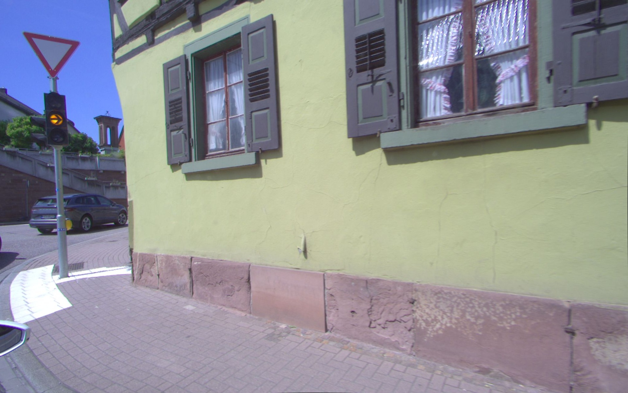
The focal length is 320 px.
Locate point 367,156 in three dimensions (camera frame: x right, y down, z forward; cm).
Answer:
(48, -41, 295)

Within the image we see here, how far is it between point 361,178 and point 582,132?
5.27 feet

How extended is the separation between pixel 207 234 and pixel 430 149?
2.94 meters

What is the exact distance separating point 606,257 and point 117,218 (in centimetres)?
1844

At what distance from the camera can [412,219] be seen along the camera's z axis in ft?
9.00

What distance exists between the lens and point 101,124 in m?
35.1

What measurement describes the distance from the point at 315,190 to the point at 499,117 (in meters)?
1.71

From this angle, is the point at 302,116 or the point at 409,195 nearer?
the point at 409,195

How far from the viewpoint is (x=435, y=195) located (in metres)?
2.65

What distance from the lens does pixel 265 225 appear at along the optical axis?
3681mm

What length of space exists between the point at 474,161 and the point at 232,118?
2.95 metres

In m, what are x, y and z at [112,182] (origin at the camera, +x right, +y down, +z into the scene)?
(-18.04, -1.68, 28.61)

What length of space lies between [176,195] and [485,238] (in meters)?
3.89

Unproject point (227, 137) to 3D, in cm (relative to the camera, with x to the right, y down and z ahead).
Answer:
(-131, -93, 481)

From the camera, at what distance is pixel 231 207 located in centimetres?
400

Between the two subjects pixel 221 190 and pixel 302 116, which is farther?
pixel 221 190

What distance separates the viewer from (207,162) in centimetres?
409

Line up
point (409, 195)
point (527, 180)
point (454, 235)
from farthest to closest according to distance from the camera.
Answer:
point (409, 195) → point (454, 235) → point (527, 180)

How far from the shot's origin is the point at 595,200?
6.84ft

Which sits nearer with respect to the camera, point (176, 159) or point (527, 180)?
point (527, 180)

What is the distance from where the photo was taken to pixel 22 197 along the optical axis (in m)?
23.7

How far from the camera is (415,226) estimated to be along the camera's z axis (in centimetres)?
274

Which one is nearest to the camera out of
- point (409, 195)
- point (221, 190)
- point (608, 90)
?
point (608, 90)
